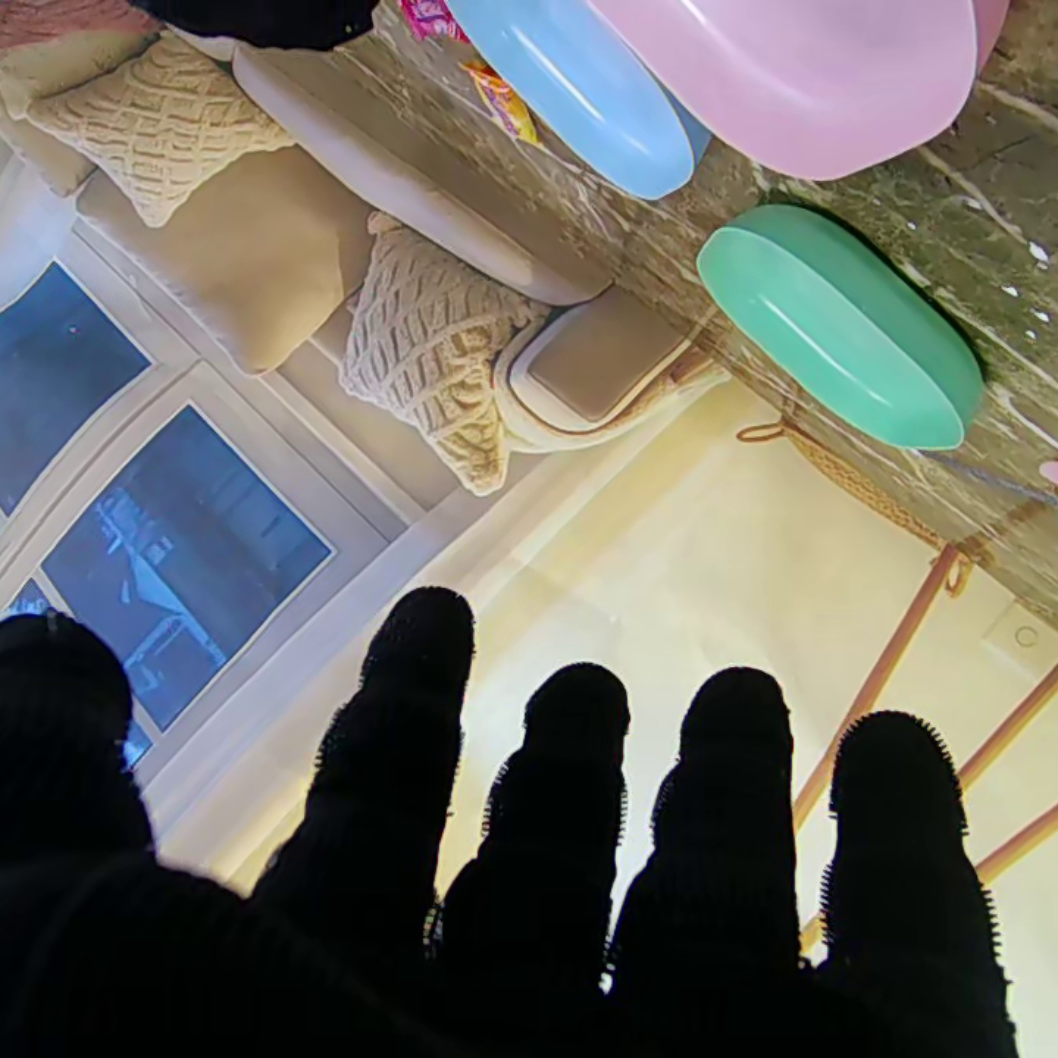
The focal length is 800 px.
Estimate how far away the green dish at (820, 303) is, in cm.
30.9
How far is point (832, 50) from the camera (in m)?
0.204
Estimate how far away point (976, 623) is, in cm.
51.9
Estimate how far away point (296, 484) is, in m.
0.700
